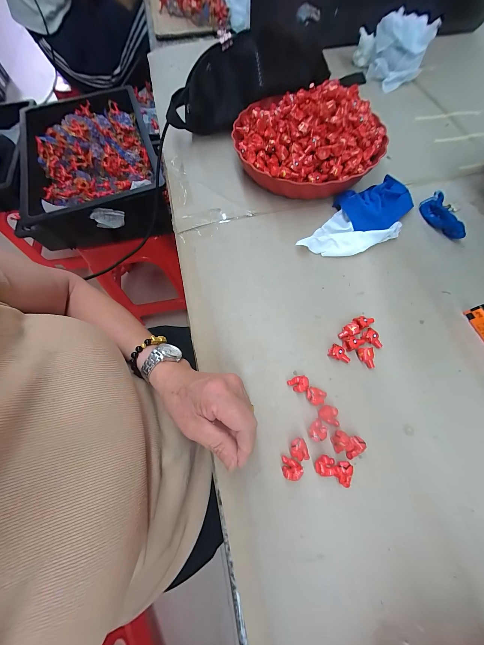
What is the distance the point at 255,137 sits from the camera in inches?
14.30

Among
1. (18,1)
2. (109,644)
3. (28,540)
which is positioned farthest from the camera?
(18,1)

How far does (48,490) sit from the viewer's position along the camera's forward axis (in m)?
0.15

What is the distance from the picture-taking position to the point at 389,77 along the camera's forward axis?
511 millimetres

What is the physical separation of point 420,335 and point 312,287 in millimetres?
148

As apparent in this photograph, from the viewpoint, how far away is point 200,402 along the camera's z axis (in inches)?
8.25

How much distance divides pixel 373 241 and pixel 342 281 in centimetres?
7.9

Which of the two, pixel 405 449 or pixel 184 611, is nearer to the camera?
pixel 405 449

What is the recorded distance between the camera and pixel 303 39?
0.52m

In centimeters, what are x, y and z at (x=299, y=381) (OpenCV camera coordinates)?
(6.7, 6.8, 26.6)

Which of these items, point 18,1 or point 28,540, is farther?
point 18,1

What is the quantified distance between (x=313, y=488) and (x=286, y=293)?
22.6cm

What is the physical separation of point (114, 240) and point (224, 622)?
1.21 m

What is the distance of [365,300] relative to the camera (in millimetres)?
312

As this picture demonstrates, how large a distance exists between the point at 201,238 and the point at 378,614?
45.9 centimetres

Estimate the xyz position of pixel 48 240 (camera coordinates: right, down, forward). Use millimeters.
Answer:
(-520, -221, 616)

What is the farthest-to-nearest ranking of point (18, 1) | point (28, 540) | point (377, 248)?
point (18, 1) > point (377, 248) > point (28, 540)

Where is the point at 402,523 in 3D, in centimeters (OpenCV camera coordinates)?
(15.6, 19.5, 22.2)

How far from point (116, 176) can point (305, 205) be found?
1.676 ft

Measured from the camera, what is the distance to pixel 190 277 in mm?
342

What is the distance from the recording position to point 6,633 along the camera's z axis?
0.12m

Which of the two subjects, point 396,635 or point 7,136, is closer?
point 396,635

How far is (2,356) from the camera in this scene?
0.545 ft
